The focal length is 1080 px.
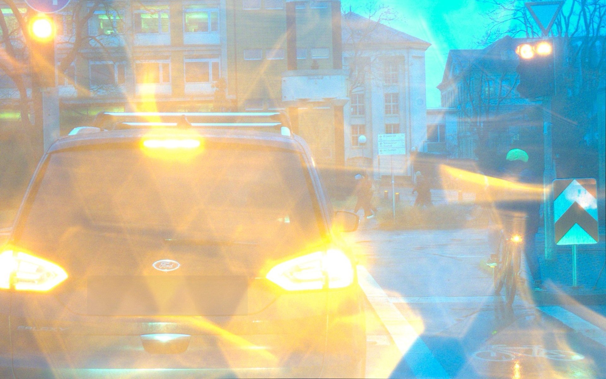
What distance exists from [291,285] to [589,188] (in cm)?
835

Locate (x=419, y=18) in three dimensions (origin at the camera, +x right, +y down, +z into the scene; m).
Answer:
(1.72, -2.41, 15.69)

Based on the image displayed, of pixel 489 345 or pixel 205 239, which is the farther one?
pixel 489 345

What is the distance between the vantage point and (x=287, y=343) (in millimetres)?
4672

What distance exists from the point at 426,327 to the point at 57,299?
26.9 feet

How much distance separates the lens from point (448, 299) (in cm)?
1255

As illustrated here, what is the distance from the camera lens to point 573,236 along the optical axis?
40.7ft

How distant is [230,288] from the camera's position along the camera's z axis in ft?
15.4

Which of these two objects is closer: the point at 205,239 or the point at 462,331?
the point at 205,239

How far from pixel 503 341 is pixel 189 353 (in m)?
8.35

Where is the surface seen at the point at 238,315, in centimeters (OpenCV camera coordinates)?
(-27, 57, 474)

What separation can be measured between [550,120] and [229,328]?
8.45 metres

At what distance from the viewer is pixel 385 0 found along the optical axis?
15.7 meters

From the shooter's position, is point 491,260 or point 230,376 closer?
point 230,376

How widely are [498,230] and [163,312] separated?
8329 mm

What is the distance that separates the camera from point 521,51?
12.5m

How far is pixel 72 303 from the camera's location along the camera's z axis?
4.69 m

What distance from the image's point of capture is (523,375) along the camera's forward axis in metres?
11.8

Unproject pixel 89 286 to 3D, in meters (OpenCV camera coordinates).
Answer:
(-0.92, 0.43, 4.71)

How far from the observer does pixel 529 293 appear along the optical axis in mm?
12470

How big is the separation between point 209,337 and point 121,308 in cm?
41
